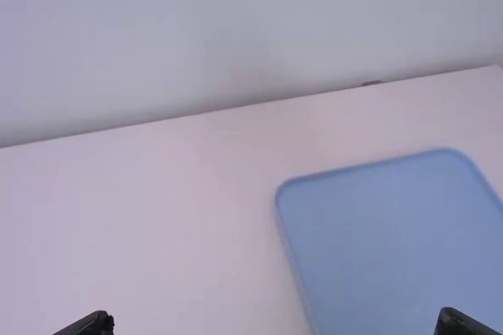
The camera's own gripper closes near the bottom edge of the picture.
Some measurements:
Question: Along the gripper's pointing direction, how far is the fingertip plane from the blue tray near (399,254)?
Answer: about 23.7cm

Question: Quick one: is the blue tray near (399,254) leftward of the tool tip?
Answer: no

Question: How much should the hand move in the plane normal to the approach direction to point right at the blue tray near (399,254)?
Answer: 13.9cm right, 13.4cm down

